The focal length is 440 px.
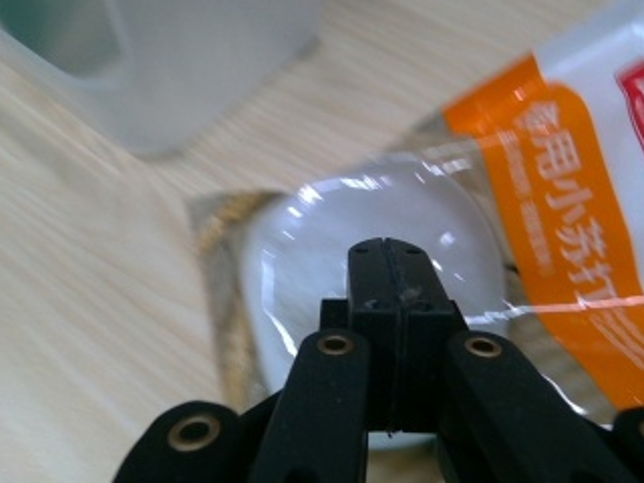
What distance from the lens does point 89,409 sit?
0.151m

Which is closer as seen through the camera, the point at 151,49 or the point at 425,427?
the point at 425,427

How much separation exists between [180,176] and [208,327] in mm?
75

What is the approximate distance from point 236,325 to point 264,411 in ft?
0.334

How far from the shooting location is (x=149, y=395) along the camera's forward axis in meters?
0.153

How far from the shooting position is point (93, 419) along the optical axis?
0.491 feet

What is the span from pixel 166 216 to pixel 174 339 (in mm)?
55

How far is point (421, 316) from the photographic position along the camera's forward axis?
0.245ft

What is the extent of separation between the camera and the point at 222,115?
8.53 inches

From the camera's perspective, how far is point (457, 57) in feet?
0.788

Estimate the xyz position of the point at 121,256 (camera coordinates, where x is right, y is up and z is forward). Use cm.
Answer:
(-8.1, -0.6, 18.1)

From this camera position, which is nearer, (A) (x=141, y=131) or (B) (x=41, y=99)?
(A) (x=141, y=131)

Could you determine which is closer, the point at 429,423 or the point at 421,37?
the point at 429,423

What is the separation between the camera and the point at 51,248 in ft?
0.602

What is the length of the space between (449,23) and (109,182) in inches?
8.19

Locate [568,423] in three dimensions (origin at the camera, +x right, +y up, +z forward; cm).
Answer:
(3.0, -2.2, 5.2)

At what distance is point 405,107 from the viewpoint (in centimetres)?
22.1
